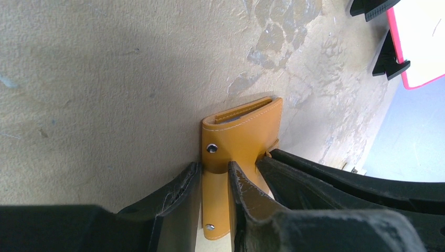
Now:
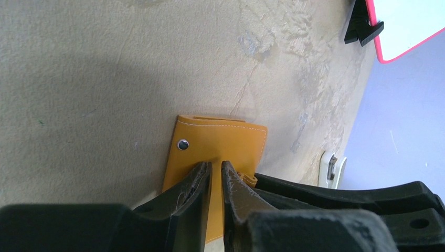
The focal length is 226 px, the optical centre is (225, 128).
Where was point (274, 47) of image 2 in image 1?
[311, 95]
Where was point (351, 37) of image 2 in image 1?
[379, 71]
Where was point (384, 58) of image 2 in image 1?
[410, 85]
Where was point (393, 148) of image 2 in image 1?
[414, 161]
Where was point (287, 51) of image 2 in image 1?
[321, 95]
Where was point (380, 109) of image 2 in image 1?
[404, 123]
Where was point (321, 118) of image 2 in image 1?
[345, 137]
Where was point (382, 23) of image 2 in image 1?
[408, 62]
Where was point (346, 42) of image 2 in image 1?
[374, 74]
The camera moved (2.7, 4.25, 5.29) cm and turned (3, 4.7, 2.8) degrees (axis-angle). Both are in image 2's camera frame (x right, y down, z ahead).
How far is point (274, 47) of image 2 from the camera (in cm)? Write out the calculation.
Same point in image 1: (311, 95)
Lens distortion: small
Without the rotation = (311, 95) rotated by (-3, -4.7, -2.8) degrees = (289, 104)
Disparity in y = 104 - 47 = 57 px
Pixels from centre = 104 - 128 = -24 px
Depth = (focal length × move down - pixels from centre × move ahead) / disparity = (226 × 4.25 - (-24) × 5.29) / 57 = (960.5 - (-126.96)) / 57 = 1087.46 / 57 = 19.1 cm
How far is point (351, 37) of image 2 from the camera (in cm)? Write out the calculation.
Same point in image 1: (379, 71)
Lens distortion: small
Without the rotation = (379, 71) rotated by (-3, -4.7, -2.8) degrees = (349, 79)
Disparity in y = 79 - 37 = 42 px
Pixels from centre = 79 - 128 = -49 px
Depth = (focal length × move down - pixels from centre × move ahead) / disparity = (226 × 4.25 - (-49) × 5.29) / 42 = (960.5 - (-259.21)) / 42 = 1219.71 / 42 = 29.0 cm
